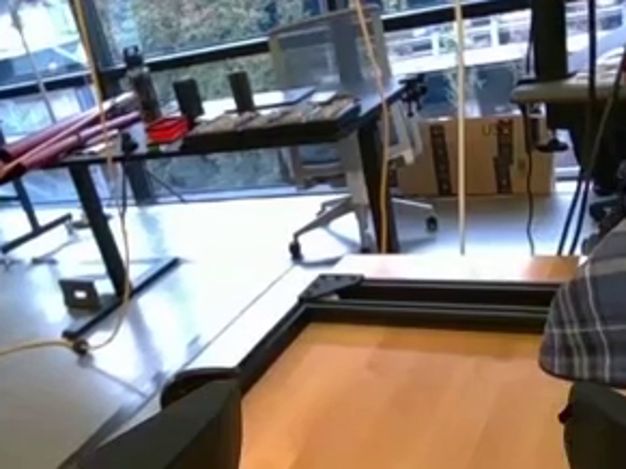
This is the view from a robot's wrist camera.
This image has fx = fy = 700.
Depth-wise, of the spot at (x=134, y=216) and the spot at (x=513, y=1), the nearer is the spot at (x=513, y=1).
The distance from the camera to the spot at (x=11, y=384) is two hundred eighty-six centimetres.
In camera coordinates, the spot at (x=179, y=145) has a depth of two hundred forty-one centimetres.
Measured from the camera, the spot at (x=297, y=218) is three hundred ninety-six centimetres away.
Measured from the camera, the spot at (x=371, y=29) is two hundred eighty-two centimetres away.
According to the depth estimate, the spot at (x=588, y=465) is nine centimetres from the camera.
